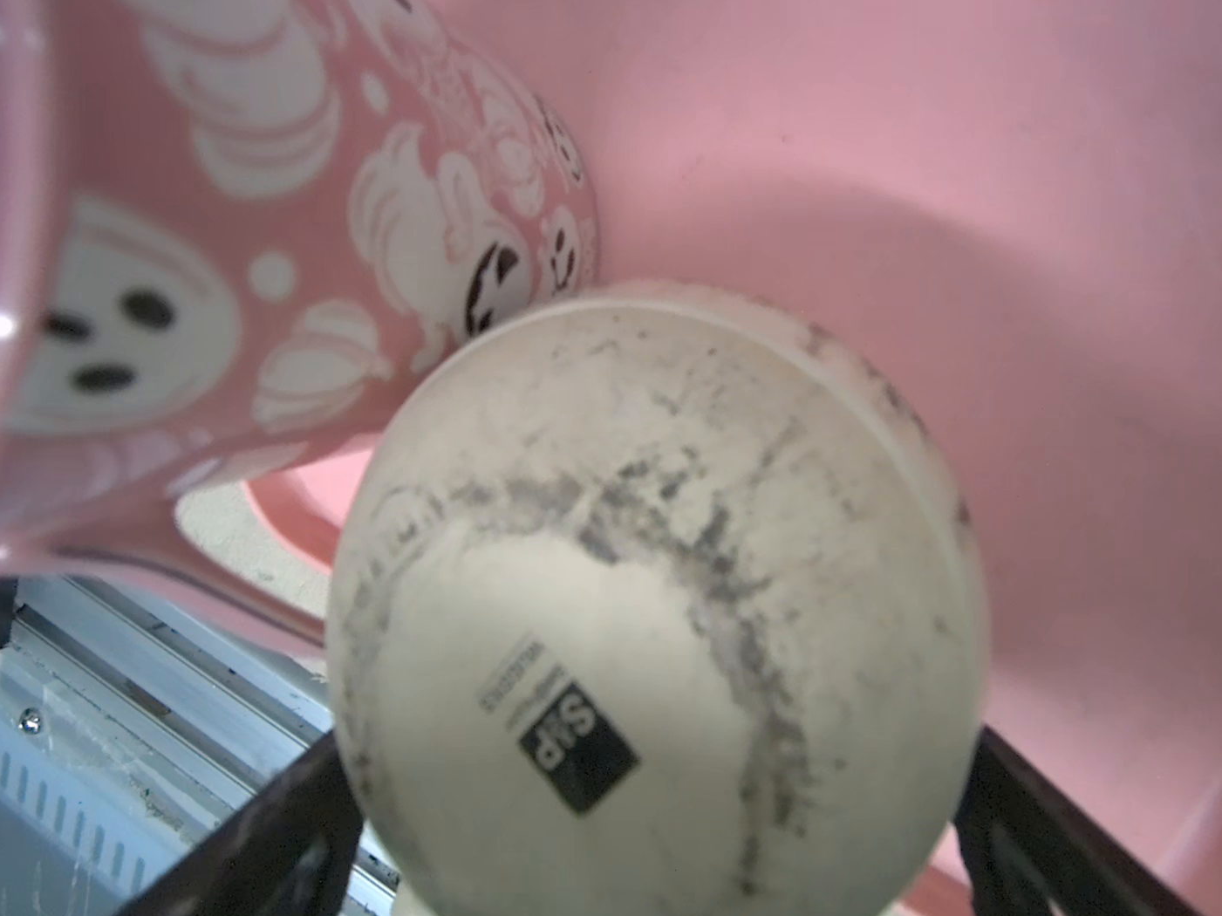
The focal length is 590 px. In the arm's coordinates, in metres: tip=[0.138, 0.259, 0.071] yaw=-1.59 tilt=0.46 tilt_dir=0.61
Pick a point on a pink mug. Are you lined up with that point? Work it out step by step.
Pink mug: at (194, 193)
Where the gripper would land: (651, 767)
Gap right in the picture ≈ -0.026 m
Gap up in the picture ≈ 0.074 m
Picture right, in the arm's axes = (cos(yaw), sin(yaw)) = (cos(-1.59), sin(-1.59)) = (-0.019, -1.000)
Picture up, in the arm's axes = (-sin(yaw), cos(yaw)) = (1.000, -0.019)
Move = gap right * picture right + gap up * picture up = -0.026 * (-0.019, -1.000) + 0.074 * (1.000, -0.019) = (0.074, 0.025) m
Target = tip + move = (0.138, 0.259) + (0.074, 0.025) = (0.212, 0.284) m
Length of the move = sqrt(0.074^2 + 0.025^2) = 0.078 m
Lined up (within 0.02 m)? 0.078 >= 0.02, so no
